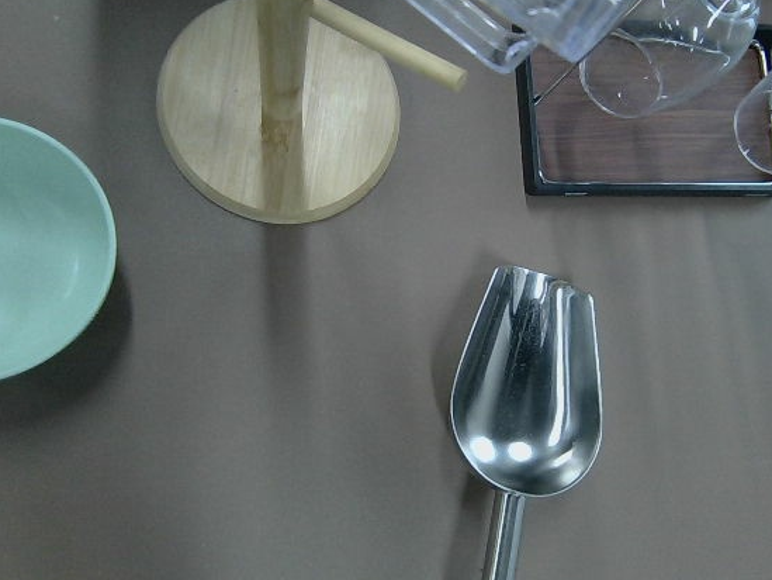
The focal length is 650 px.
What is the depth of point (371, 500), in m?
0.397
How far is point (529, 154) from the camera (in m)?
0.442
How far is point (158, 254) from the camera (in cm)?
38.9
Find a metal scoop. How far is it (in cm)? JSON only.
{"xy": [526, 410], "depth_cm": 40.1}
